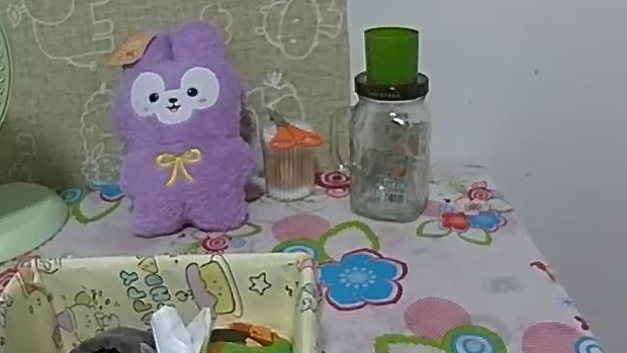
- Does the width of the purple plush toy fall short of 200 millimetres?
- yes
- Considering only horizontal position, should the purple plush toy be moved right or left to be centred in the frame?
- right
